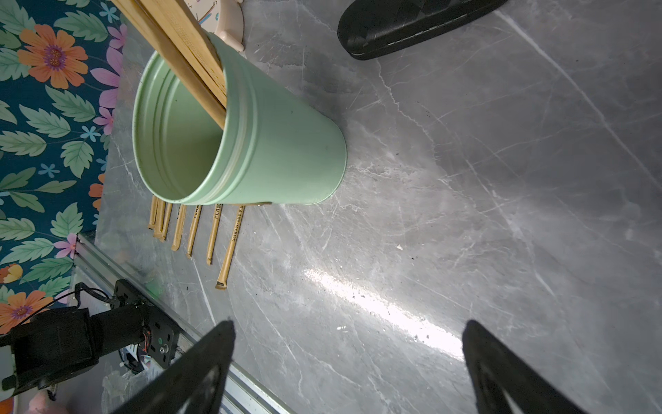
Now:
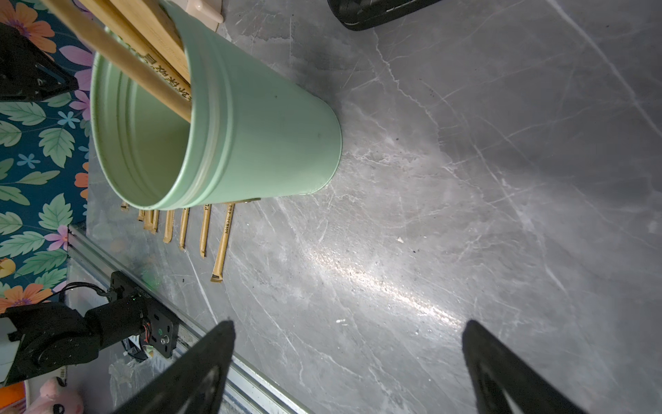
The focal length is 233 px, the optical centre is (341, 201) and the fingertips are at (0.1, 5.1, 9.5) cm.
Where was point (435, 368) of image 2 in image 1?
[434, 376]
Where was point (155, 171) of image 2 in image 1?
[181, 174]
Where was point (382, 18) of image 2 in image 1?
[384, 50]
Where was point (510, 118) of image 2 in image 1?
[498, 137]
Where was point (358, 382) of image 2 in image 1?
[357, 391]
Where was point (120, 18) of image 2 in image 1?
[171, 44]
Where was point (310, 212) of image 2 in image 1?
[315, 221]
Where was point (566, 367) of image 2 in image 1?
[559, 372]
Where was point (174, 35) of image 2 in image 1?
[216, 58]
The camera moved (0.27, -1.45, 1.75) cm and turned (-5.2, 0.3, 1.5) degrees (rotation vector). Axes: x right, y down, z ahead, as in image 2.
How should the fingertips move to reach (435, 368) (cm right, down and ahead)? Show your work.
Match in image 1: (434, 376)
Lens distortion: small
Without the rotation = (434, 376) rotated by (5.2, -0.3, -1.5) degrees = (431, 342)
Parallax in y = 342 − 368 = -26 px
Pixels from centre = 342 − 201 = 141 px
Depth = (focal length × move down − pixels from centre × move ahead) / parallax = (233 × (-1.45) − 141 × 1.75) / (-26) = (-337.85 − 246.75) / (-26) = -584.6 / (-26) = 22.5 cm
Right of the camera ≈ 9.1 cm
Down from the camera ≈ 15.2 cm
Offset = (right, down, depth) − fingertips = (9.1, 15.2, 22.5) − (0.1, 5.1, 9.5) = (9.0, 10.1, 13.0) cm
Is that point where the fingertips would close? no
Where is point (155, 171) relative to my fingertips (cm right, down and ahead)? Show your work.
Match in image 1: (181, 174)
Lens distortion: small
Without the rotation = (181, 174) rotated by (5.2, -0.3, -1.5) degrees = (176, 156)
Parallax in x = 176 − 155 = 21 px
Pixels from centre = 176 − 341 = -165 px
Depth = (focal length × move right − pixels from centre × move ahead) / parallax = (233 × 0.27 − (-165) × 1.75) / 21 = (62.91 − (-288.75)) / 21 = 351.66 / 21 = 16.7 cm
Right of the camera ≈ -13.4 cm
Down from the camera ≈ -2.0 cm
Offset = (right, down, depth) − fingertips = (-13.4, -2.0, 16.7) − (0.1, 5.1, 9.5) = (-13.5, -7.1, 7.2) cm
Is that point where the fingertips would close? no
